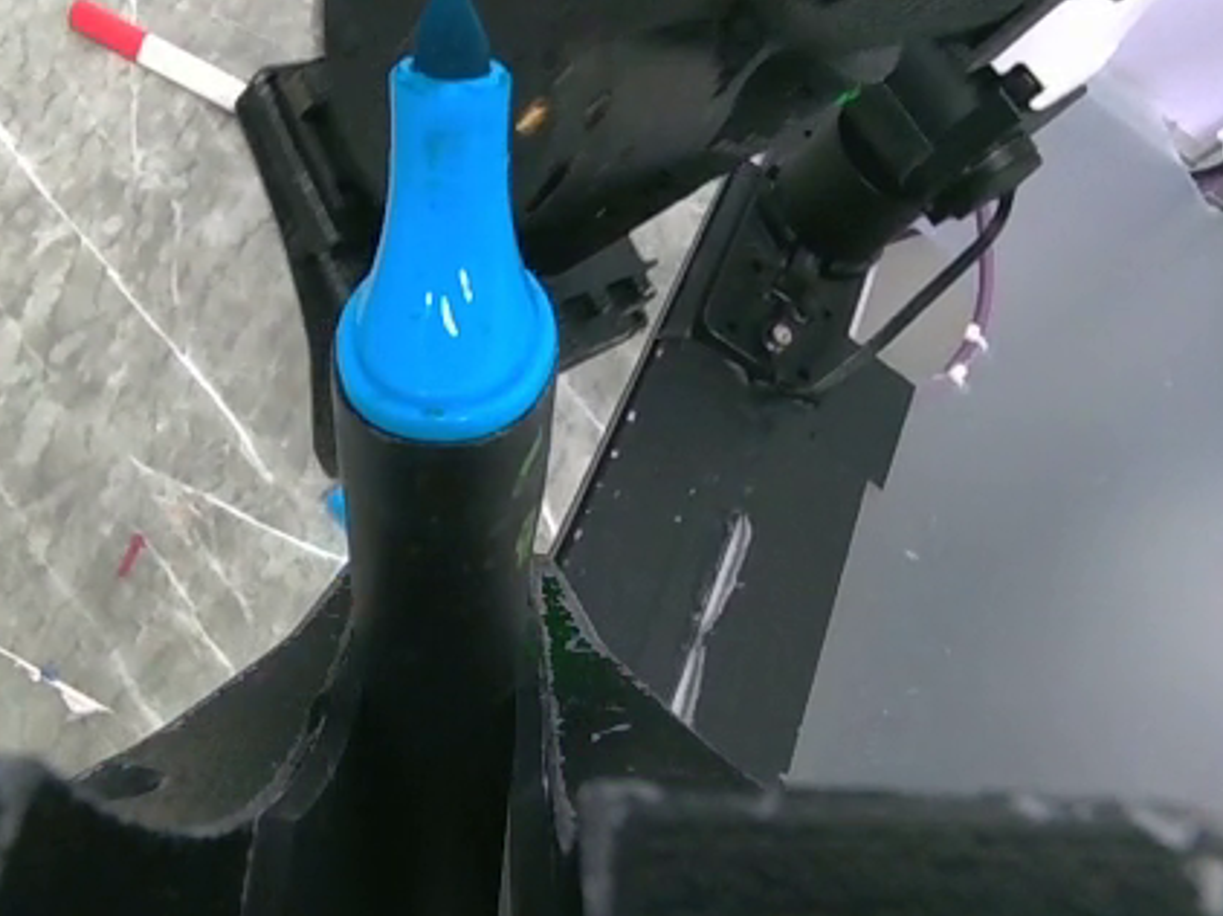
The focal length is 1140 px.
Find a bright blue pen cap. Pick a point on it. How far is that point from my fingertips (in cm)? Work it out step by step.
Where the fingertips would meet: pixel (464, 574), depth ≈ 14.9 cm
Bright blue pen cap: pixel (444, 346), depth ≈ 7.7 cm
Forward = object depth - fingertip depth = 7.7 - 14.9 = -7.2 cm
Right of the fingertips ≈ 0.2 cm
Down from the fingertips ≈ -2.4 cm
Straight-line distance = √(forward² + right² + down²) = √((-7.2)² + 0.2² + (-2.4)²) = 7.6 cm
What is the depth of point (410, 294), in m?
0.076
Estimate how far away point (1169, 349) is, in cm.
64.2
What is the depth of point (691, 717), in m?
0.430
